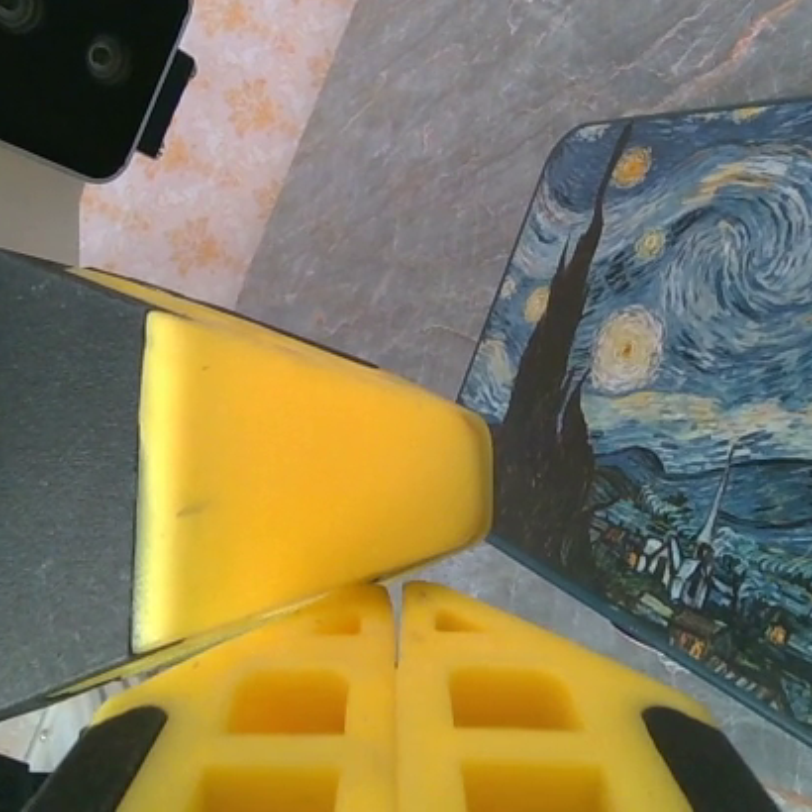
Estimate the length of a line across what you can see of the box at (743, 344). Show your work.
True size ≈ 13.5 cm
Edges: (743, 105), (743, 702)
Apparent size = 702 - 105 = 597 px
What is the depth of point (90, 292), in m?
0.087
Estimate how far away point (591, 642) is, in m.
0.263
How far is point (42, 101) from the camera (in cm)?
12.7
